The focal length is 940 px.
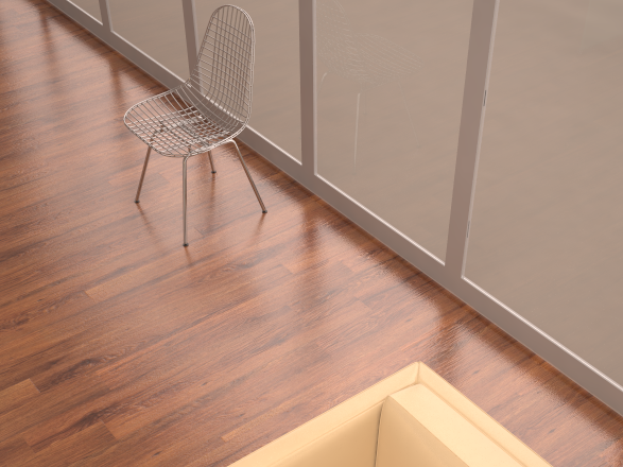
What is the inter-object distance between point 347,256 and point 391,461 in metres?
1.93

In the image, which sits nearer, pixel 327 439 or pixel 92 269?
pixel 327 439

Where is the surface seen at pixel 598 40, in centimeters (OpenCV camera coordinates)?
(89, -59, 298)

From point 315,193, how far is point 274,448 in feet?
8.23

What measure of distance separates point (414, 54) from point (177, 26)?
191 cm

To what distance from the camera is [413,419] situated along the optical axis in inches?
91.5

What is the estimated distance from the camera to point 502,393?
11.7ft

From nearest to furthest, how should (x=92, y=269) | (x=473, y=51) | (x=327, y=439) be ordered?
(x=327, y=439) → (x=473, y=51) → (x=92, y=269)

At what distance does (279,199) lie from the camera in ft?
15.3

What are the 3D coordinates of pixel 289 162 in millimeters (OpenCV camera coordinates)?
(-109, -345, 4763)

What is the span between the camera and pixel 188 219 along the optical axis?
4.53 m

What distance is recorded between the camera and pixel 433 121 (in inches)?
148

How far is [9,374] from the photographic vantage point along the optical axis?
144 inches

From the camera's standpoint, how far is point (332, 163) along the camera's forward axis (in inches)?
175

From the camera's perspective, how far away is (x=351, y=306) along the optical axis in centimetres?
399

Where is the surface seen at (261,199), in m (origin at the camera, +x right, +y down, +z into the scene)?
(-0.24, -0.16, 4.67)

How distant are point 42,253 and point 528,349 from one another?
2203 mm

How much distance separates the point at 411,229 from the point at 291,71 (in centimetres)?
96

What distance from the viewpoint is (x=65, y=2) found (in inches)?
250

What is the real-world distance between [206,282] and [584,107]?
5.91ft

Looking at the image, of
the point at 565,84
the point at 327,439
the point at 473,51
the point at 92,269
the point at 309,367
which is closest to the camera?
the point at 327,439
